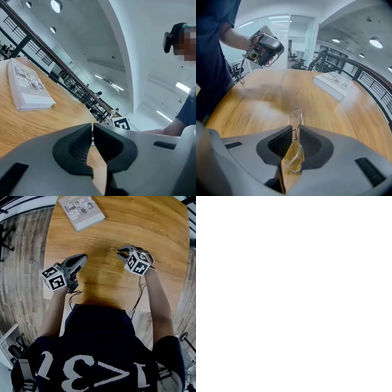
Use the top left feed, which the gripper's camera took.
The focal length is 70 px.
Taking depth into account, the spot at pixel <103, 41> and the spot at pixel <137, 56> are 256.1cm apart.
Between the spot at pixel <137, 56> and the spot at pixel <66, 110>, the nearer to the camera turns out to be the spot at pixel <66, 110>.
The spot at pixel <80, 108> appears at a camera distance of 73.6cm.
